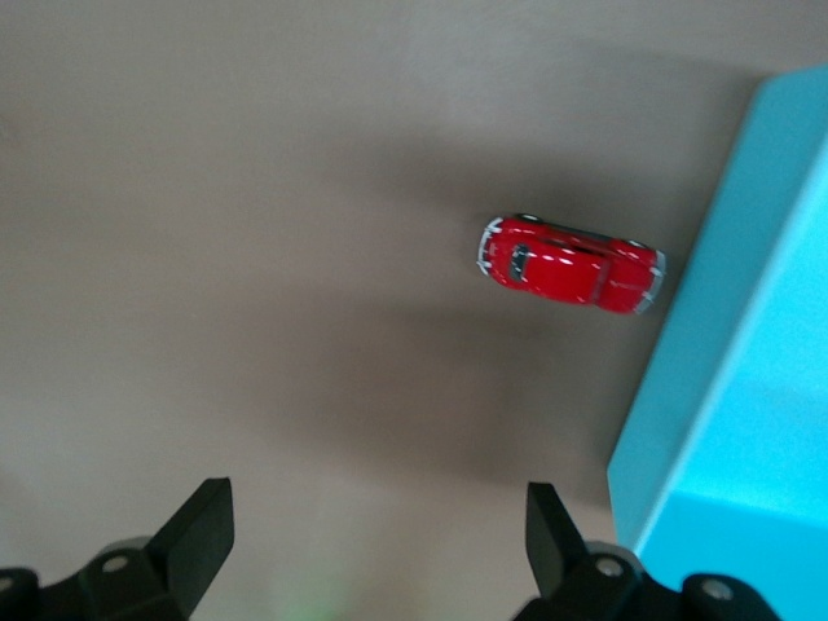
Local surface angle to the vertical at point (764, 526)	3 degrees
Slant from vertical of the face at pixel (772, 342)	89 degrees
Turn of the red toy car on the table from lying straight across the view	10 degrees
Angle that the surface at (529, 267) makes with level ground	14 degrees
